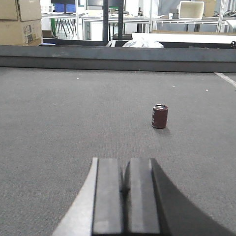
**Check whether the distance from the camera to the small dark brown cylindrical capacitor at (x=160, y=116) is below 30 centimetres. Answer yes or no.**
no

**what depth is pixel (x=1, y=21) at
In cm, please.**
approximately 92.0 centimetres

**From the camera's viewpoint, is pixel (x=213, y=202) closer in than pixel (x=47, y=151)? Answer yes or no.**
yes

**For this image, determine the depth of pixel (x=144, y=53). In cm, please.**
approximately 89.8 centimetres

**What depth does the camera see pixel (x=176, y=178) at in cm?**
approximately 36.2 centimetres

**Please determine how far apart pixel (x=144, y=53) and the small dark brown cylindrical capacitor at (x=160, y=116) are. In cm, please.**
approximately 47.7 centimetres

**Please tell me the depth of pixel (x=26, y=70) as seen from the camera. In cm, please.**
approximately 88.7 centimetres

